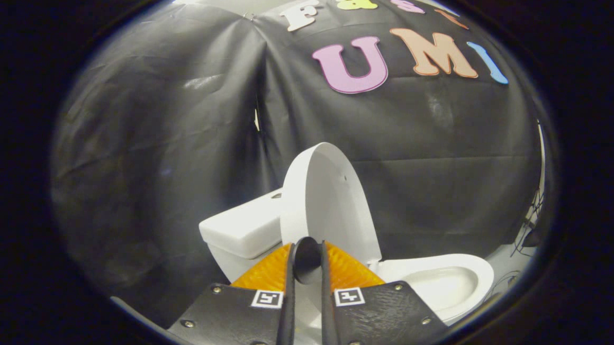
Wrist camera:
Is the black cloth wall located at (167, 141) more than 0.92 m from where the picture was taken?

no

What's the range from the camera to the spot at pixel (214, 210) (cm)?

47.7 cm

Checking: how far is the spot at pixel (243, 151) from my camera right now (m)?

0.571 m

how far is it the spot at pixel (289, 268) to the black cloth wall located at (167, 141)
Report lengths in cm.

56.2 cm

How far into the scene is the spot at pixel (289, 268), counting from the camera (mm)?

94 mm

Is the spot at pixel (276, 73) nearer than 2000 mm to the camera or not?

yes

